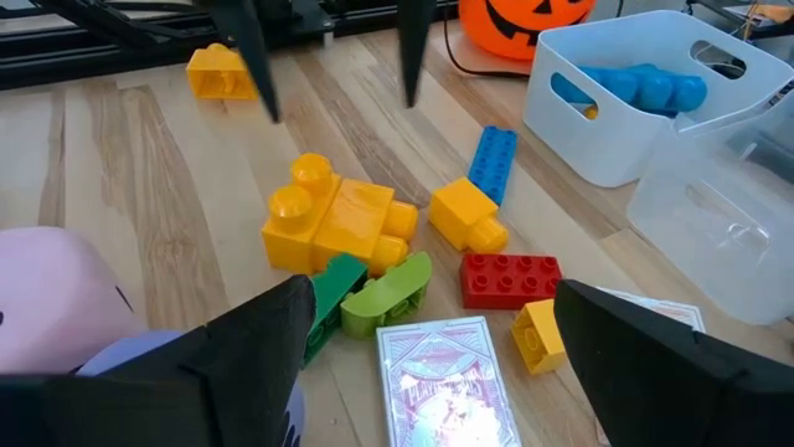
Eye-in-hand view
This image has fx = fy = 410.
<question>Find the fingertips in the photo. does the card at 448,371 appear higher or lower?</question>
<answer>lower</answer>
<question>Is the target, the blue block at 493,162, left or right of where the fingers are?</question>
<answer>right</answer>
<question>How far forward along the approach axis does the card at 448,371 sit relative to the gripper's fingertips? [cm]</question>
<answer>around 8.3 centimeters</answer>
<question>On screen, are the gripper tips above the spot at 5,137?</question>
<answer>no</answer>
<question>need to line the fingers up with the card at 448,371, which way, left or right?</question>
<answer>right</answer>
